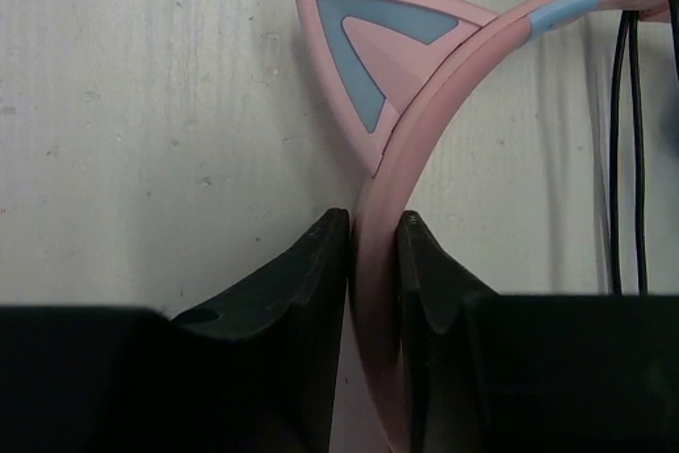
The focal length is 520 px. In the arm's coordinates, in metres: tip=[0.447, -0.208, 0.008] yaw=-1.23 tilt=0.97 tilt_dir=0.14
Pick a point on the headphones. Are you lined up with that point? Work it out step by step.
Headphones: pixel (401, 53)
Going straight down, the gripper lands at: (370, 222)
Error right in the image: about 0.003 m
Error up in the image: about 0.045 m
Image right, in the arm's axes = (cos(yaw), sin(yaw)) = (cos(-1.23), sin(-1.23)) = (0.334, -0.942)
Image up, in the arm's axes = (-sin(yaw), cos(yaw)) = (0.942, 0.334)
Move = error right * image right + error up * image up = 0.003 * (0.334, -0.942) + 0.045 * (0.942, 0.334) = (0.043, 0.012) m
Goal = tip + move = (0.447, -0.208) + (0.043, 0.012) = (0.490, -0.196) m
Distance to move = sqrt(0.043^2 + 0.012^2) = 0.045 m
Lined up (within 0.02 m)? 0.045 >= 0.02, so no
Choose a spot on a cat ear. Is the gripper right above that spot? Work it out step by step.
Cat ear: pixel (380, 37)
Going straight down, the gripper lands at: (370, 222)
Error right in the image: about -0.003 m
Error up in the image: about 0.048 m
Image right, in the arm's axes = (cos(yaw), sin(yaw)) = (cos(-1.23), sin(-1.23)) = (0.334, -0.942)
Image up, in the arm's axes = (-sin(yaw), cos(yaw)) = (0.942, 0.334)
Move = error right * image right + error up * image up = -0.003 * (0.334, -0.942) + 0.048 * (0.942, 0.334) = (0.044, 0.019) m
Goal = tip + move = (0.447, -0.208) + (0.044, 0.019) = (0.491, -0.189) m
Distance to move = sqrt(0.044^2 + 0.019^2) = 0.048 m
Lined up (within 0.02 m)? 0.048 >= 0.02, so no
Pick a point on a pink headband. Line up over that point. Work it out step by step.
Pink headband: pixel (423, 79)
Going straight down, the gripper lands at: (370, 222)
Error right in the image: about 0.008 m
Error up in the image: about 0.037 m
Image right, in the arm's axes = (cos(yaw), sin(yaw)) = (cos(-1.23), sin(-1.23)) = (0.334, -0.942)
Image up, in the arm's axes = (-sin(yaw), cos(yaw)) = (0.942, 0.334)
Move = error right * image right + error up * image up = 0.008 * (0.334, -0.942) + 0.037 * (0.942, 0.334) = (0.038, 0.005) m
Goal = tip + move = (0.447, -0.208) + (0.038, 0.005) = (0.485, -0.203) m
Distance to move = sqrt(0.038^2 + 0.005^2) = 0.038 m
Lined up to begin with (within 0.02 m)? 0.038 >= 0.02, so no
